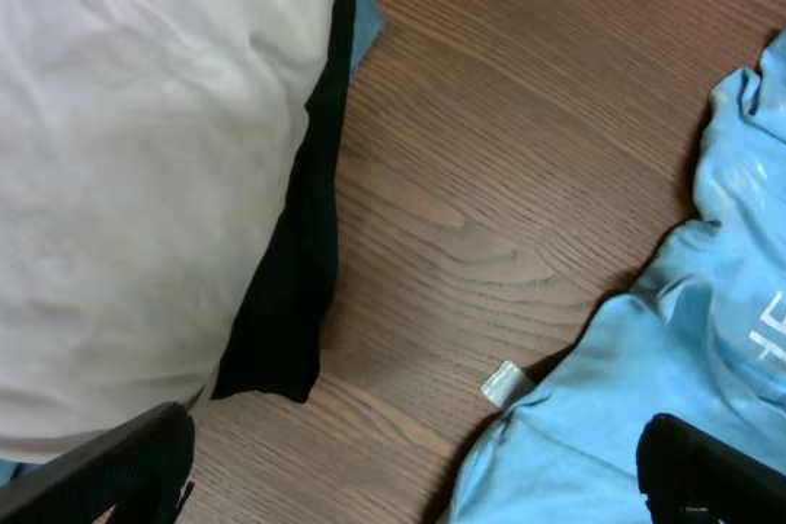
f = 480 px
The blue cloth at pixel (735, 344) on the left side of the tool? No
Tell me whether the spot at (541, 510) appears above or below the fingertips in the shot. Below
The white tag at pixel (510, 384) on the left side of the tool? No
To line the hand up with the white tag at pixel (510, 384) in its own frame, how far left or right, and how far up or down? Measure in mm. Right 57 millimetres, then down 125 millimetres
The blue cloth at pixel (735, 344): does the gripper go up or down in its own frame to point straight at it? Down
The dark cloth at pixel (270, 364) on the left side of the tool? Yes
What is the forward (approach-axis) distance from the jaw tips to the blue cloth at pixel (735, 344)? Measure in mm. 181 millimetres
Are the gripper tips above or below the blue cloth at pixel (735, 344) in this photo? Below
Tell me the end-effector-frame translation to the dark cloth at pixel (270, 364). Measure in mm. Left 71 millimetres, then down 70 millimetres, then forward 110 millimetres
